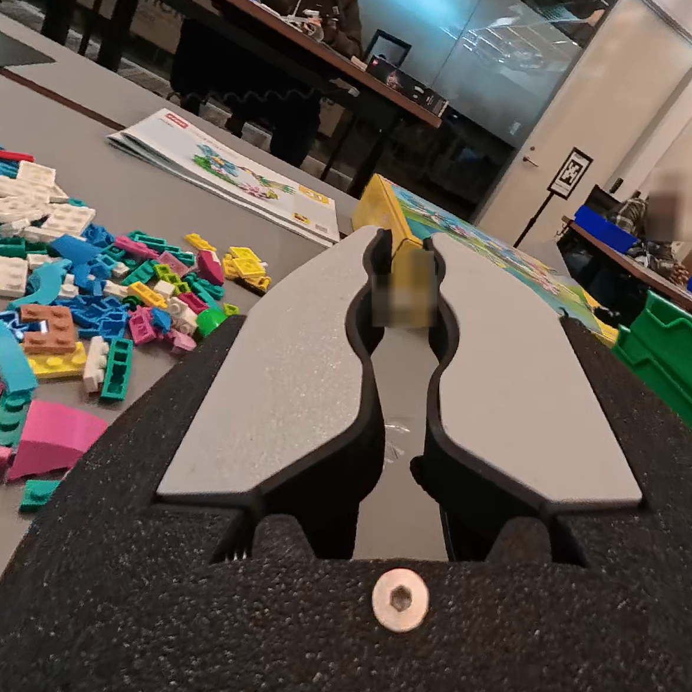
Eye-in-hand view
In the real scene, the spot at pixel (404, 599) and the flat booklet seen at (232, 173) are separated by 448mm, point to point.
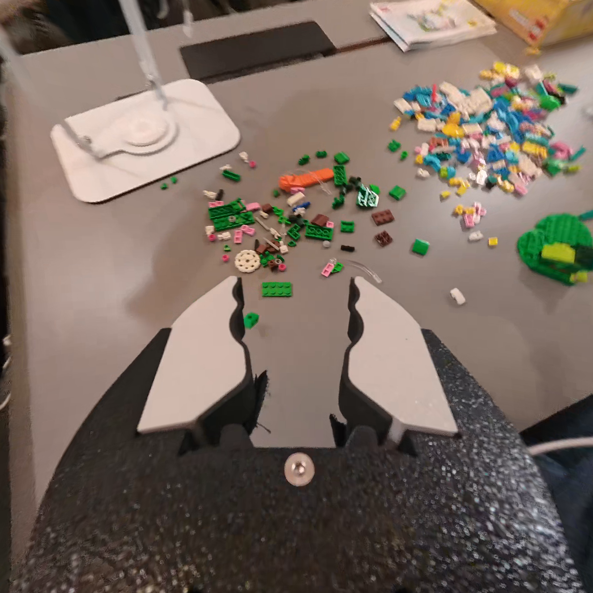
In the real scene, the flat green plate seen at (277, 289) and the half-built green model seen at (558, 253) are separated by 308mm, point to point.
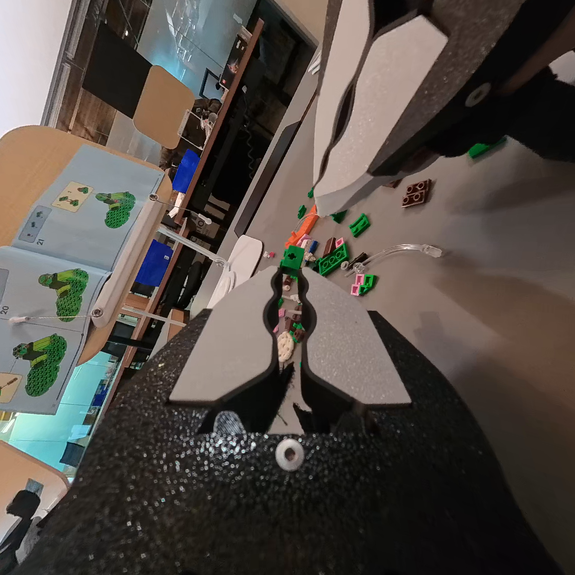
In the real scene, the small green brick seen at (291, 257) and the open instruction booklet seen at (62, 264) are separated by 346mm, point to point.
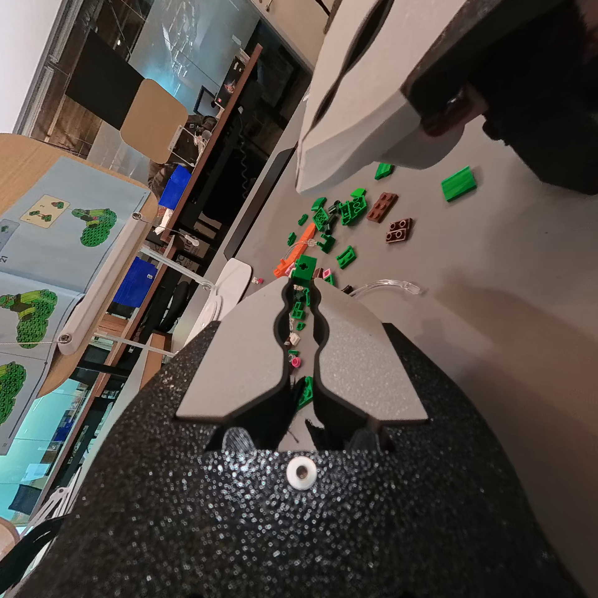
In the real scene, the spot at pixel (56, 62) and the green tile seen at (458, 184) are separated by 4275mm, point to point.
